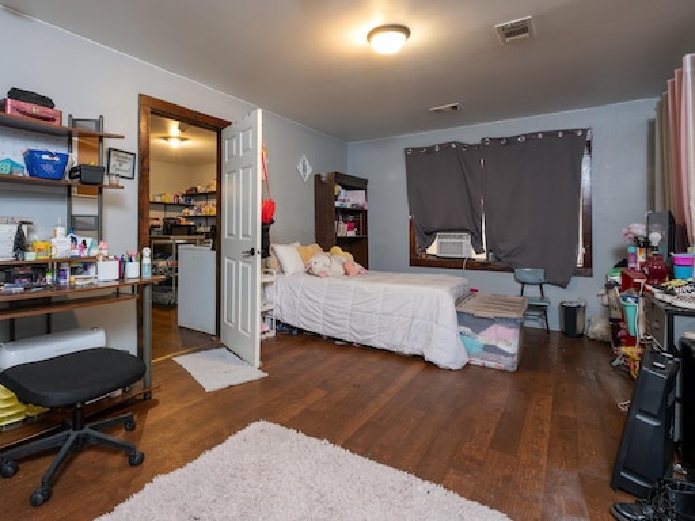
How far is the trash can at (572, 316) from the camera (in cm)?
388.7
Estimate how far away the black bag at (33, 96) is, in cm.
217.0
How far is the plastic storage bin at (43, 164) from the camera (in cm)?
216.8
